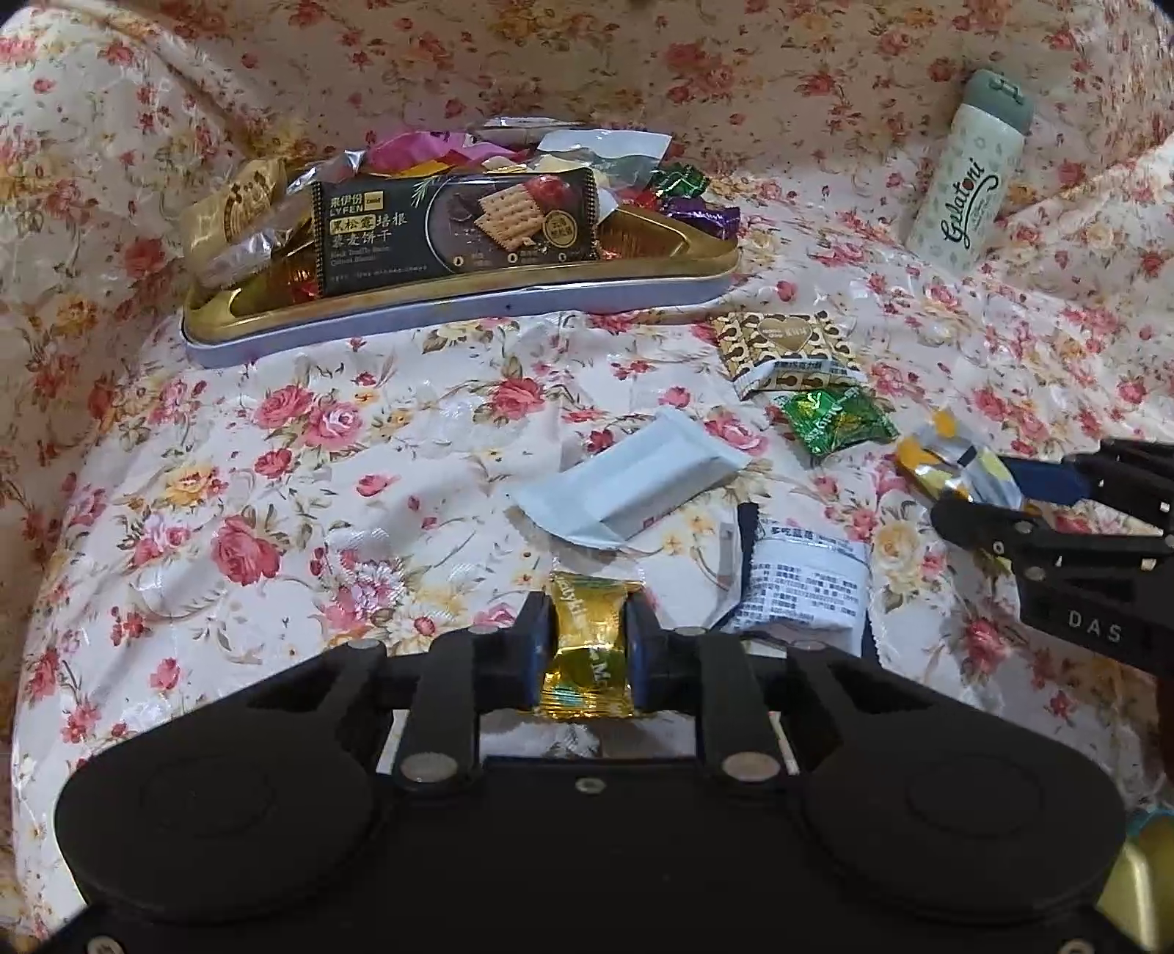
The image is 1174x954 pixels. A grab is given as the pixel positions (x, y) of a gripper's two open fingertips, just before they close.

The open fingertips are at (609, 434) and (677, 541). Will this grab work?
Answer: Yes

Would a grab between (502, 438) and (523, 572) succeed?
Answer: No

